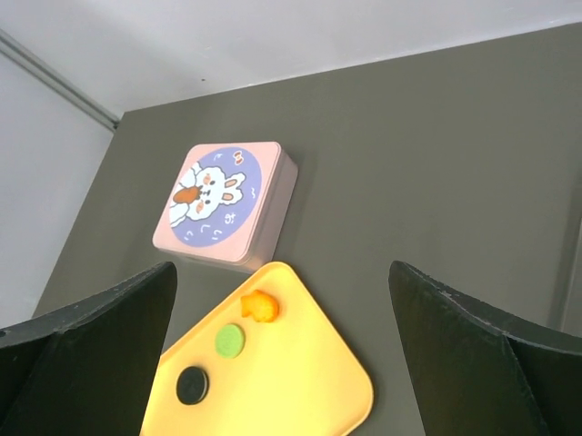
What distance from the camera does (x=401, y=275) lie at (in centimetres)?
13.7

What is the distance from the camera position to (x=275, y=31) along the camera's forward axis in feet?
1.837

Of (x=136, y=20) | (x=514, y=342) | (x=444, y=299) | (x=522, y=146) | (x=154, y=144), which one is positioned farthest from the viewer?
(x=154, y=144)

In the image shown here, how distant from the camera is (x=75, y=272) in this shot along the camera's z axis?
69.3 cm

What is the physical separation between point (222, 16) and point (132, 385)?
1.924 ft

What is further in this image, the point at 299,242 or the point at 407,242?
the point at 299,242

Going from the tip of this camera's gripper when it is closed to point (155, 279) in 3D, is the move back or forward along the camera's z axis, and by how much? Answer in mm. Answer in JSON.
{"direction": "back", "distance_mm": 23}

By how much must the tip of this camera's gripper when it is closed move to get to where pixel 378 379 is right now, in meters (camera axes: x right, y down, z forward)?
(0.097, 0.147, 0.226)

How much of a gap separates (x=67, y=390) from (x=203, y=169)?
1.647ft

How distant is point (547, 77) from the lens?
1.410 ft

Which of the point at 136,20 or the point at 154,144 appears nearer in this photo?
the point at 136,20

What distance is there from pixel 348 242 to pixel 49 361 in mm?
406

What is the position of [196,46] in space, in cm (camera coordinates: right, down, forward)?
(-16.7, -30.9, 62.7)

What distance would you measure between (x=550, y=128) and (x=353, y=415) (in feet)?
1.274

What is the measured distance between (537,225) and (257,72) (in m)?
0.511

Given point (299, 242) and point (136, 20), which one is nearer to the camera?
point (299, 242)

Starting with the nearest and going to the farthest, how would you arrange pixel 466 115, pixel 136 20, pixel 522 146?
pixel 522 146, pixel 466 115, pixel 136 20

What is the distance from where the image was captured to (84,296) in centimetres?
65.0

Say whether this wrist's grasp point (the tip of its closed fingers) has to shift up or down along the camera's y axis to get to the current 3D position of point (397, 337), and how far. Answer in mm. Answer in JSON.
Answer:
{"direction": "down", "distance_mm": 106}

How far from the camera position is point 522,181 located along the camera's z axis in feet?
1.289

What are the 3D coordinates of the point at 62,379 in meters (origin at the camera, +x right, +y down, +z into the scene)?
(-0.048, 0.033, 0.073)

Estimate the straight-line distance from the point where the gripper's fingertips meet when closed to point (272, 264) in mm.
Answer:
335

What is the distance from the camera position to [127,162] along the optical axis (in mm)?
775

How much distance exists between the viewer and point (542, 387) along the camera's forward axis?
6.2 centimetres

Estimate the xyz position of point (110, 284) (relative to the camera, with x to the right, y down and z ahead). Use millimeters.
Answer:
(-321, 113, 629)

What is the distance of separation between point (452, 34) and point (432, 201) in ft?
0.842

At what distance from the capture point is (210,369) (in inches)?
18.39
